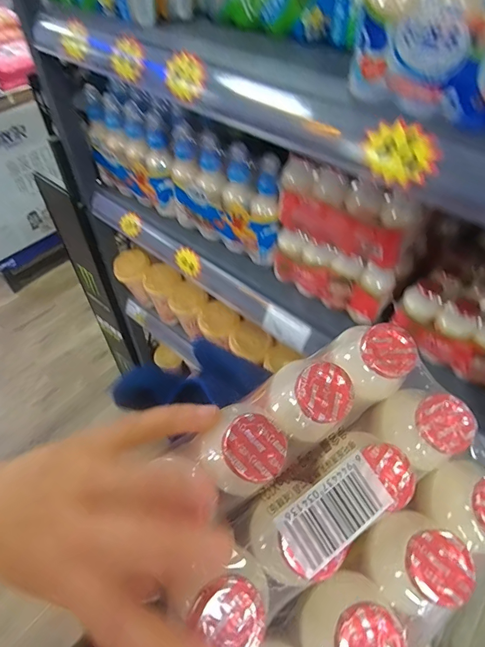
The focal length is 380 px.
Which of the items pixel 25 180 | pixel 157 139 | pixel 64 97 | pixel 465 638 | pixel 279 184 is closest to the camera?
pixel 279 184

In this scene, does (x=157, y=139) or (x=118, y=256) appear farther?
(x=118, y=256)

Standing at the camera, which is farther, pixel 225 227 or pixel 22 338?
pixel 22 338

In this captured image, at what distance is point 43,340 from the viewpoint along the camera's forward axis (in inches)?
74.88

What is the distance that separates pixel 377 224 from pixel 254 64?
0.746ft

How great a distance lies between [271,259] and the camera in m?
0.574

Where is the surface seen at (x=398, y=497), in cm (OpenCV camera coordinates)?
(6.8, 7.6, 16.7)

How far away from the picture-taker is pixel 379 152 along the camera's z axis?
31.0cm

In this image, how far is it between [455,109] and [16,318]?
2164 mm

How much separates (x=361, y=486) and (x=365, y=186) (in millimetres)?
351

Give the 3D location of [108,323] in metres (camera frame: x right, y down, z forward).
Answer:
(-0.398, -0.001, 1.131)

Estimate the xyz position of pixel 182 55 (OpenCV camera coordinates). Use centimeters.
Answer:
(-6.4, -28.4, 40.3)

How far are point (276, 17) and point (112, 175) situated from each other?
399 mm

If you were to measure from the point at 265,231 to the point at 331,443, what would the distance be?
422mm

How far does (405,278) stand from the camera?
1.628 ft

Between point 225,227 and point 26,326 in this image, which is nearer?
point 225,227

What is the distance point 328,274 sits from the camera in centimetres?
50.6

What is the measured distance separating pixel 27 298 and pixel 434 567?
7.480ft

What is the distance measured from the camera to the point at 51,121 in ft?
2.213

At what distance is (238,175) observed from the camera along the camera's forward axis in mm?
523

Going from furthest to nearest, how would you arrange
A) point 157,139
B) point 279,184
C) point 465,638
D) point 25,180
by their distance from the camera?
point 25,180 > point 465,638 > point 157,139 > point 279,184

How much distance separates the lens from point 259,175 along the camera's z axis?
20.06 inches

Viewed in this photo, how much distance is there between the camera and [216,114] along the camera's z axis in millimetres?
423
